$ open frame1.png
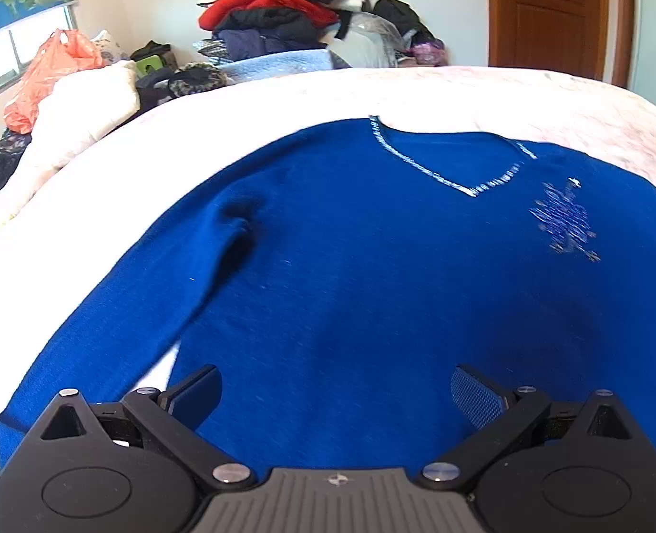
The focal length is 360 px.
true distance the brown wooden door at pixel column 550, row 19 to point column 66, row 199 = 255.8 cm.
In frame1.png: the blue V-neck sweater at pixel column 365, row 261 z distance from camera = 25.5 cm.
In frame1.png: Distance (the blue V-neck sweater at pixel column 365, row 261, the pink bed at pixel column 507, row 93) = 47.6 cm.
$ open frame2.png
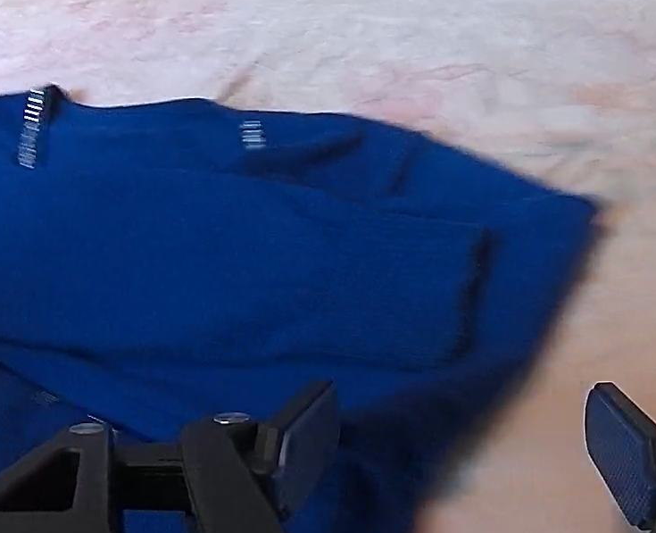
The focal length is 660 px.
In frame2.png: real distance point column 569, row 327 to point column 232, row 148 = 22.2 cm.
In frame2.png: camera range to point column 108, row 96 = 48.7 cm.
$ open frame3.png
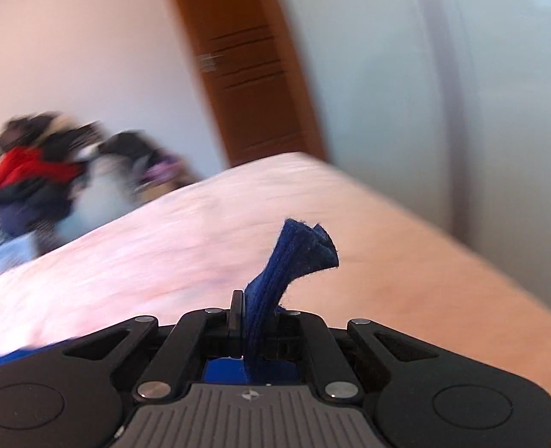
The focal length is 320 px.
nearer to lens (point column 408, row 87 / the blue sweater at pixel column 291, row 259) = The blue sweater at pixel column 291, row 259.
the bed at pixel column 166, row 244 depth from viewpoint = 49.0 cm.
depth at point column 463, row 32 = 43.9 cm.
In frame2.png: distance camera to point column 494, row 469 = 21.4 cm.
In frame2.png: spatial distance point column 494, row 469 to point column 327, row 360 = 7.8 cm.
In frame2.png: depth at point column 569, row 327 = 25.2 cm.
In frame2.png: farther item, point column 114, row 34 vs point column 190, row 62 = Point column 114, row 34.
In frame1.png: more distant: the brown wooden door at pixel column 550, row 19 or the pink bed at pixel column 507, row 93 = The brown wooden door.
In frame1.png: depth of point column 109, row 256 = 31.1 cm.
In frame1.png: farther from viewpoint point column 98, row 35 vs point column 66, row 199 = Point column 98, row 35.
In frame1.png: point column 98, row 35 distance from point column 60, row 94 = 193.6 cm.
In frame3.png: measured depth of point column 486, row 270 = 26.1 cm.
